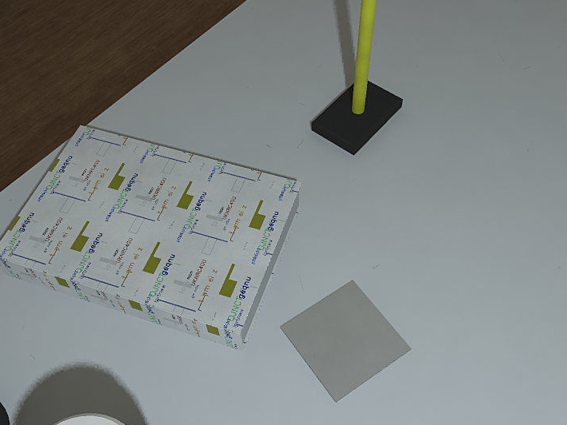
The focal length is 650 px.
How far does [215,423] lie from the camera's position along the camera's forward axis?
0.492m

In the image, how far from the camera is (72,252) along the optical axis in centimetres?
54.1

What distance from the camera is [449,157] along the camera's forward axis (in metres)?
0.631

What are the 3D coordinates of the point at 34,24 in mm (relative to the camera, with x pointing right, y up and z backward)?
(-797, 604, -2090)

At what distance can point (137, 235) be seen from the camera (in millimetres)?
549

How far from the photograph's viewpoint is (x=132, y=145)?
0.605 meters

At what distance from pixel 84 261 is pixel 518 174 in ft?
1.314

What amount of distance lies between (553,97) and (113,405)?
1.689ft

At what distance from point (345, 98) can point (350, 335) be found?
0.251m

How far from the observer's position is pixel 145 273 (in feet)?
1.733

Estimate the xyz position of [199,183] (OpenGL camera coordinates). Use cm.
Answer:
(-7.4, 2.6, -57.9)

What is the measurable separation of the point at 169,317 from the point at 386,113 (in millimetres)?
294

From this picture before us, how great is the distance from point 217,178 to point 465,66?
307 millimetres

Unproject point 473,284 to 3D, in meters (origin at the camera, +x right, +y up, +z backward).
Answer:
(0.160, -0.061, -0.553)

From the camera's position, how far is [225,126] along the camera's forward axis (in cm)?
66.0

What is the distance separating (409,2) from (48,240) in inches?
19.16

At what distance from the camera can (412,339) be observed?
1.727 feet

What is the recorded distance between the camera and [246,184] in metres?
0.577
